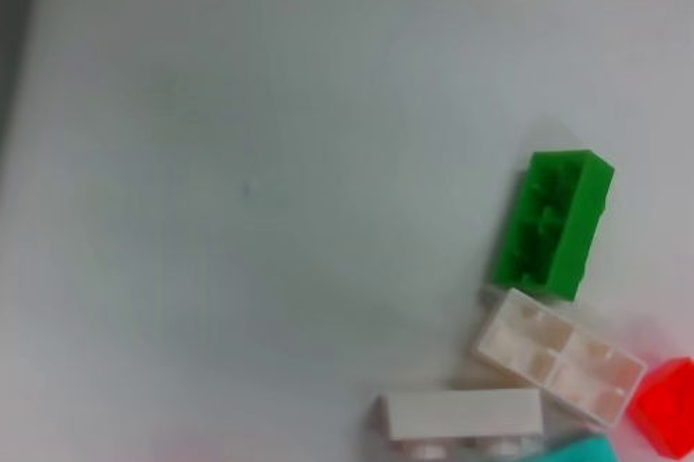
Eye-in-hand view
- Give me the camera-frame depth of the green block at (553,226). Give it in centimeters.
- roughly 18.7 centimeters
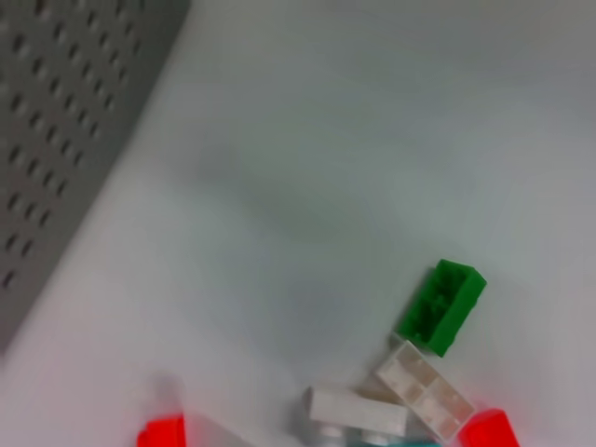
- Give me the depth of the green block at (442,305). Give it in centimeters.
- roughly 19.5 centimeters
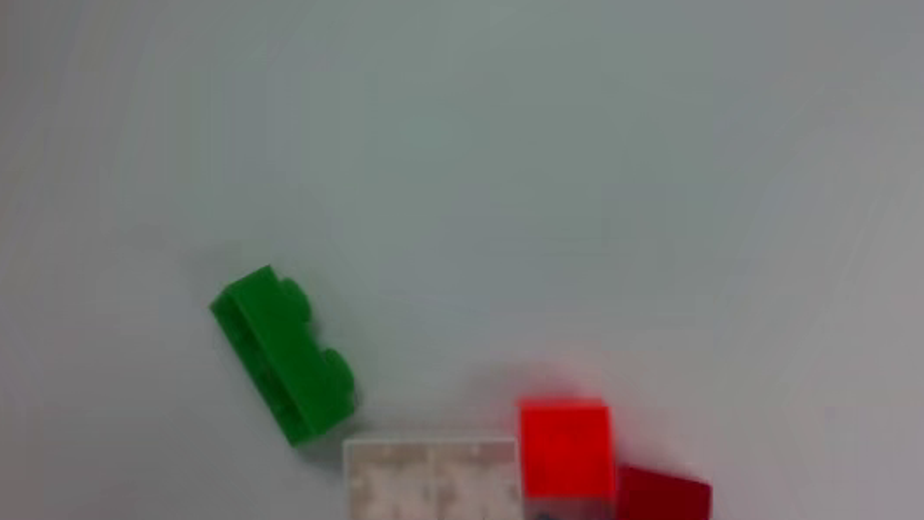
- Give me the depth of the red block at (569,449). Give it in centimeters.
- roughly 18.8 centimeters
